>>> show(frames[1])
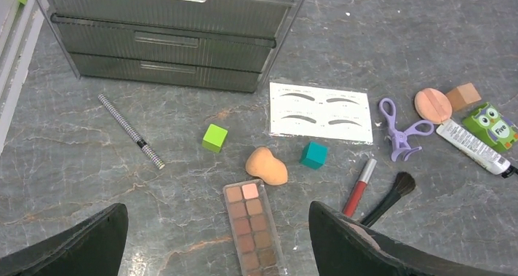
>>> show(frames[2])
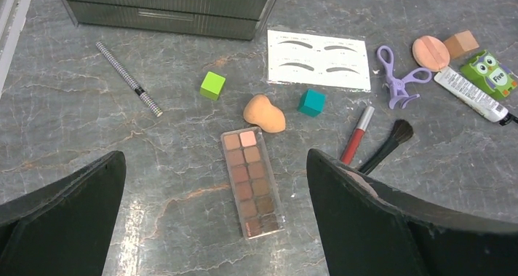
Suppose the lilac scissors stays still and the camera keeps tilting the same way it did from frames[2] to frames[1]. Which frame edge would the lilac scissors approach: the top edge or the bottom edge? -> the bottom edge
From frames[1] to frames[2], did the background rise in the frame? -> yes
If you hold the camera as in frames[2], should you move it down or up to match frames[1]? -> up
